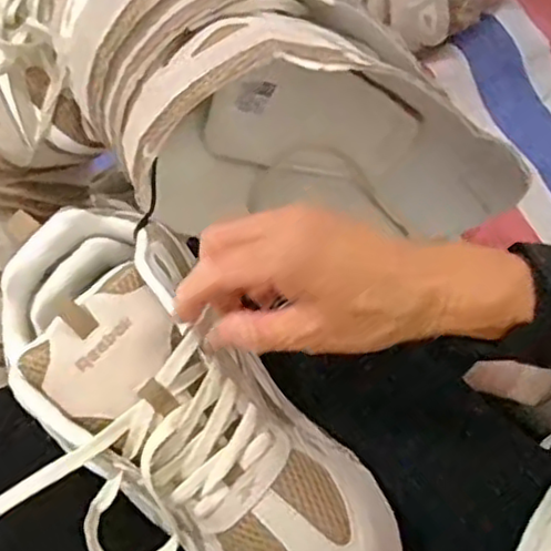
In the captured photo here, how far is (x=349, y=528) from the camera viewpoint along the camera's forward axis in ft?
1.24

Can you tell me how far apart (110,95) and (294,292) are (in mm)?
165

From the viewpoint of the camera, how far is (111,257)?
1.408 ft

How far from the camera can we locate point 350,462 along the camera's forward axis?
41.0 centimetres

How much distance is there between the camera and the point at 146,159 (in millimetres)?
382

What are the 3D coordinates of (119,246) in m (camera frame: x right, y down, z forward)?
(-0.092, -0.017, 0.430)

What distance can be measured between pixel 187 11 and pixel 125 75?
0.160 feet

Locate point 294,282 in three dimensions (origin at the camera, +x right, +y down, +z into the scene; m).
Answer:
(0.008, 0.002, 0.324)

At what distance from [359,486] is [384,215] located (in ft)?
0.59

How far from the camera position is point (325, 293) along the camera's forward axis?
0.32 meters

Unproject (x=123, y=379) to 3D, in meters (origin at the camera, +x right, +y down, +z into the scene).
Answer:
(-0.075, 0.050, 0.366)

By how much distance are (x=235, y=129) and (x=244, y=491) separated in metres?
0.21

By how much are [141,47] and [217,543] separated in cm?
25.6

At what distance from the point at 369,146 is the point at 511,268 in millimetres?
165

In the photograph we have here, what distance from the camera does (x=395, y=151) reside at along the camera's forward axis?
0.48 meters

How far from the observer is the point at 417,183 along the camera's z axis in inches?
19.51

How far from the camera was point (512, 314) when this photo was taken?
323 millimetres

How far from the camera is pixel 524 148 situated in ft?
2.76
